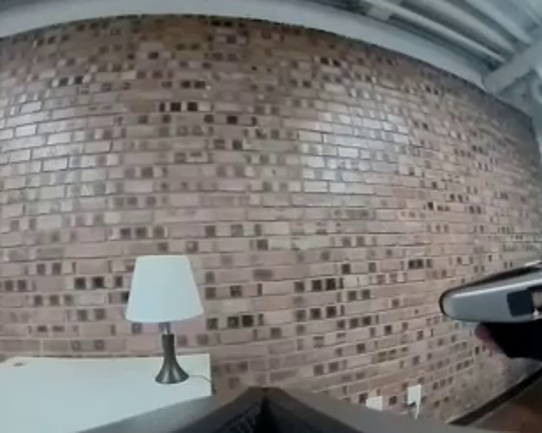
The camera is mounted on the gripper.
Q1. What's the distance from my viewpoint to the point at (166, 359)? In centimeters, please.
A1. approx. 65.2 centimetres

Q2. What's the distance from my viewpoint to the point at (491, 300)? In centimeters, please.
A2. approx. 16.8 centimetres

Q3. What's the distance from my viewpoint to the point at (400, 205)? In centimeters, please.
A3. approx. 128.4 centimetres

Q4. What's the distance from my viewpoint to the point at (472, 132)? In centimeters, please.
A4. approx. 160.9 centimetres

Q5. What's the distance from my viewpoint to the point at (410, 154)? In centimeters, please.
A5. approx. 137.9 centimetres

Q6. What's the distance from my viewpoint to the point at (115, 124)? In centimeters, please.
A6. approx. 101.6 centimetres

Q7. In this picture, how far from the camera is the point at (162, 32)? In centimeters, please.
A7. approx. 117.1 centimetres

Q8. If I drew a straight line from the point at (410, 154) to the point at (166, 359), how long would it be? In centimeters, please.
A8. approx. 149.7 centimetres

